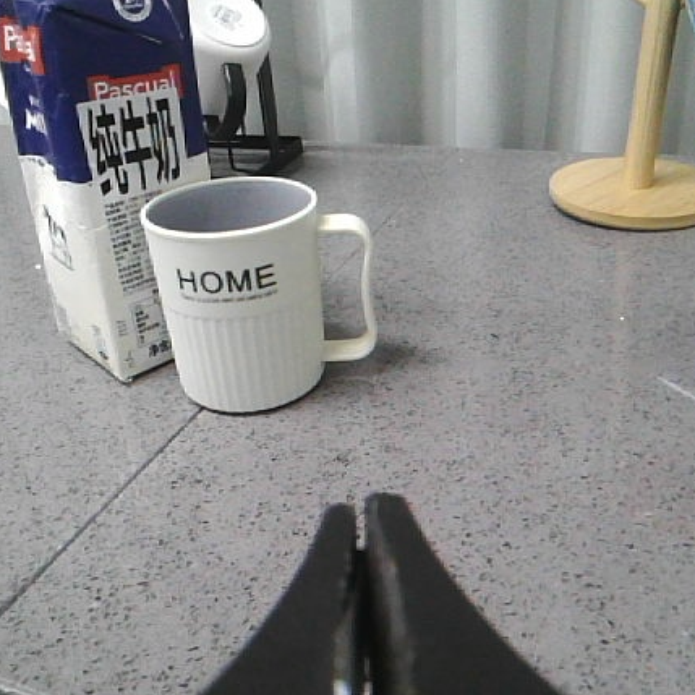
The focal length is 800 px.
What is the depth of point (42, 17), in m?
0.33
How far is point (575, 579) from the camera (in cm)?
29.0
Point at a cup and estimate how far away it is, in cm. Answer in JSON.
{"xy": [232, 242], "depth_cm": 34.6}
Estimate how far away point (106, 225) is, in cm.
38.3
